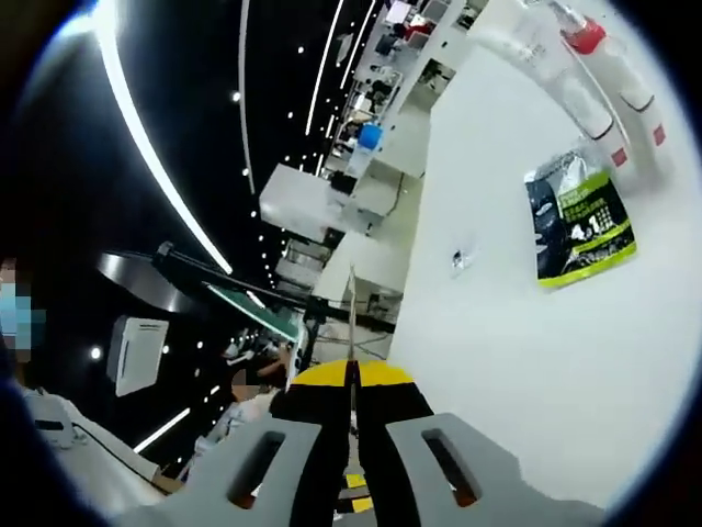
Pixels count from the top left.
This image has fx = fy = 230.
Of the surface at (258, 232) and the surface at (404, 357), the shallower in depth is the surface at (404, 357).
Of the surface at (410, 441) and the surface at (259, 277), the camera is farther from the surface at (259, 277).
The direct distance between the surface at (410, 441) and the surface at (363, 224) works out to 4.6 meters.
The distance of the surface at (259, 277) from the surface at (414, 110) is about 5.0 meters.
